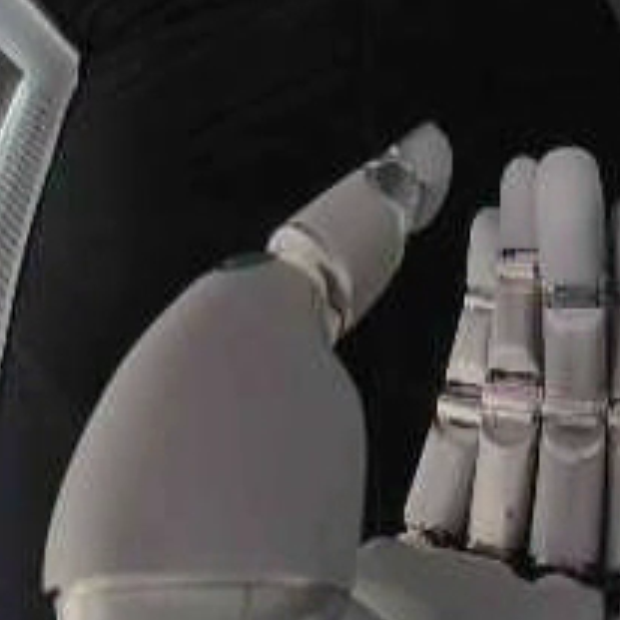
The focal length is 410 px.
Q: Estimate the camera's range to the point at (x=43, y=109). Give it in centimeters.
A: ~133.7 cm
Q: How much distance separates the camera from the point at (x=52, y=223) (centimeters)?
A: ~127.5 cm
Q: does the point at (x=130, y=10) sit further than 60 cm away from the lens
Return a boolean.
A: true
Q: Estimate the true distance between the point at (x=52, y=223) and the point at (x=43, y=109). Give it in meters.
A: ~0.397 m
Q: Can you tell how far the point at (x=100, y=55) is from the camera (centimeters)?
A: ~143.9 cm
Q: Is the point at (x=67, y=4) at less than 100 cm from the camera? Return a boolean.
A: false
